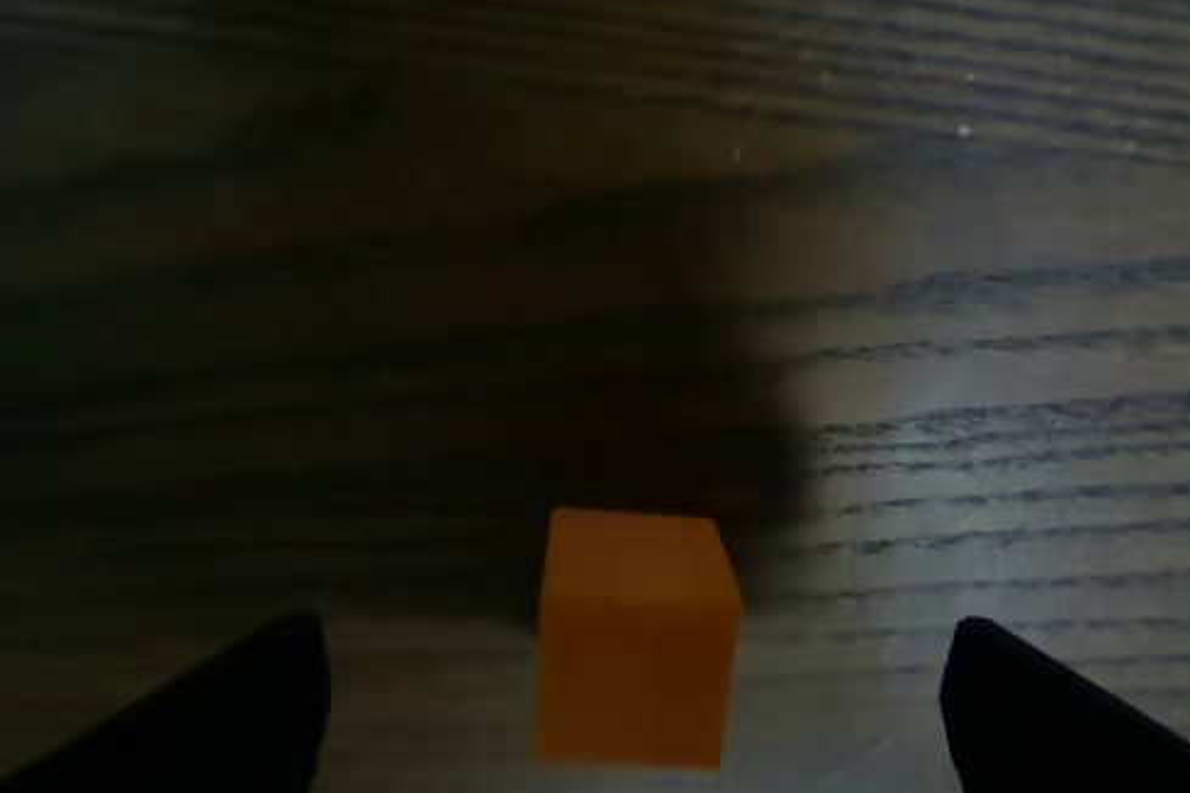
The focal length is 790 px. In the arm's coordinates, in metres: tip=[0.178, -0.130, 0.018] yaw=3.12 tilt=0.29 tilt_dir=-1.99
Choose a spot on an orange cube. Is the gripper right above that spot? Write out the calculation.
Orange cube: pixel (638, 665)
Spot straight below the gripper: (626, 663)
Offset right in the picture ~ 0.002 m
Offset up in the picture ~ 0.000 m
Picture right, in the arm's axes = (cos(yaw), sin(yaw)) = (cos(3.12), sin(3.12)) = (-1.000, 0.022)
Picture up, in the arm's axes = (-sin(yaw), cos(yaw)) = (-0.022, -1.000)
Move = offset right * picture right + offset up * picture up = 0.002 * (-1.000, 0.022) + 0.000 * (-0.022, -1.000) = (-0.002, 0.000) m
New position = tip + move = (0.178, -0.130) + (-0.002, 0.000) = (0.176, -0.130) m
Distance to move = sqrt((-0.002)**2 + 0.000**2) = 0.002 m
Lined up (within 0.02 m)? 0.002 < 0.02, so yes
